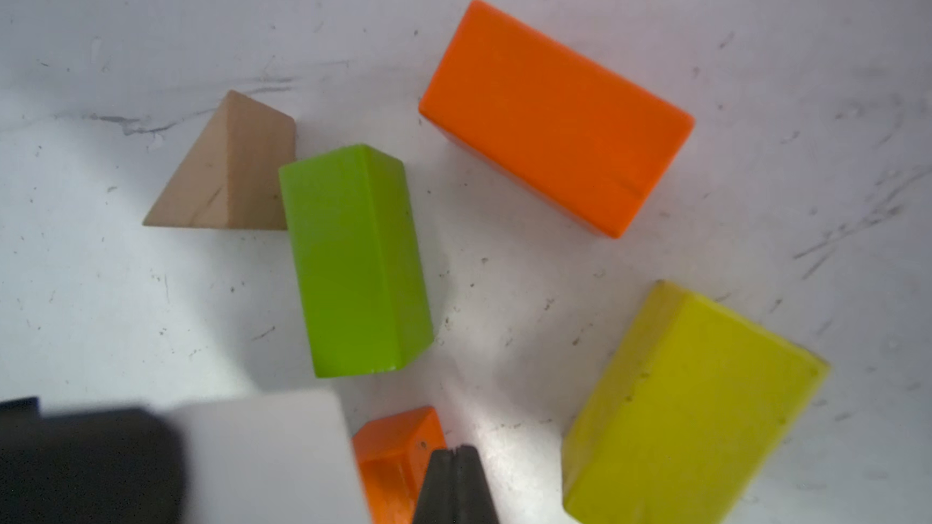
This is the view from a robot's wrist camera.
Work out how long the orange block seen at <533, 107> is. Measure in cm. Tell me briefly.

I make the orange block seen at <533, 107> about 6.1 cm.

What is the Euclidean distance between the yellow block seen at <701, 393> and the orange block seen at <533, 107>, in cm? Tell me briefly.

I'd say 7.5 cm.

Find which of the tan triangle seen at <222, 192> and the orange block seen at <533, 107> lies farther from the camera. Tell me briefly.

The tan triangle.

